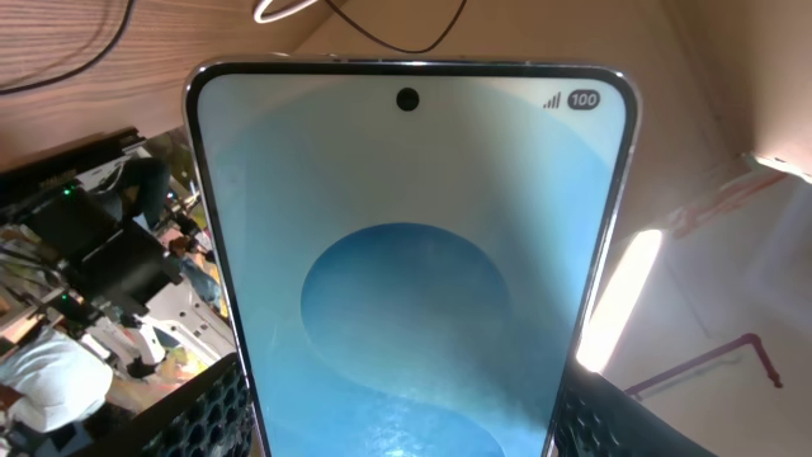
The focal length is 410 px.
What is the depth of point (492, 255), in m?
0.07
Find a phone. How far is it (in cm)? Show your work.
Position in the image: (412, 179)
Edge pixels: (216, 257), (603, 257)
Size in the image = 603 − 216 = 387 px
Real size ≈ 7.1 cm
Distance = focal length × real size ÷ size in the image = 410 × 7.1 ÷ 387 = 7.5 cm
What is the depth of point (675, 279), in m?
2.48
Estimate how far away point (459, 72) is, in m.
0.06
